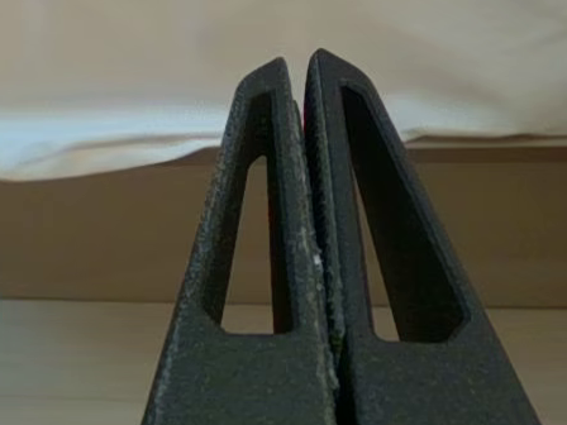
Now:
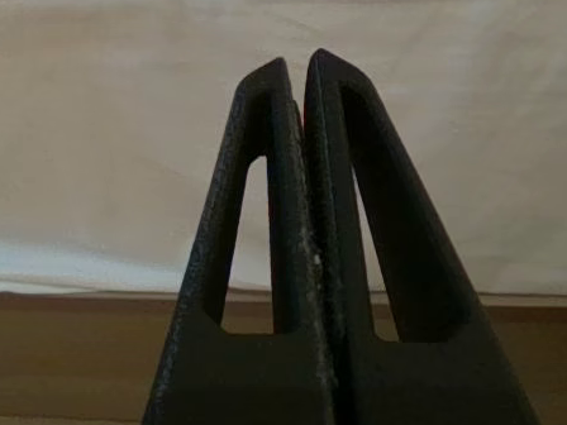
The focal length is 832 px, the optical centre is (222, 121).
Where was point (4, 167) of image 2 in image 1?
[237, 33]
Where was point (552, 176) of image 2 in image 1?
out of view
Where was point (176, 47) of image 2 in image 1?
out of view
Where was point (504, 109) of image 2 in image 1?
out of view
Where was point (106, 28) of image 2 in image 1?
out of view
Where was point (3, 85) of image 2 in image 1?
out of view
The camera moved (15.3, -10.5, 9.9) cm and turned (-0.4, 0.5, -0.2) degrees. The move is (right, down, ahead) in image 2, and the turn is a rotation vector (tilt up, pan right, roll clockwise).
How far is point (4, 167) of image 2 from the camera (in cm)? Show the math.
Match in image 1: (237, 33)
Lens distortion: small
With the camera's turn undone = (237, 33) rotated by (0.4, -0.5, 0.2) degrees = (230, 27)
Disparity in x = 230 - 4 = 226 px
Pixels from centre = 230 - 222 = 8 px
Depth = (focal length × move right - pixels from centre × move ahead) / disparity = (832 × 15.3 - 8 × 9.9) / 226 = (12729.6 - 79.2) / 226 = 12650.4 / 226 = 56.0 cm
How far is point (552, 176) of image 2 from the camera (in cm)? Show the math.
Match in image 1: out of view, so can't triangulate
Estimated depth ≈ 48.4 cm
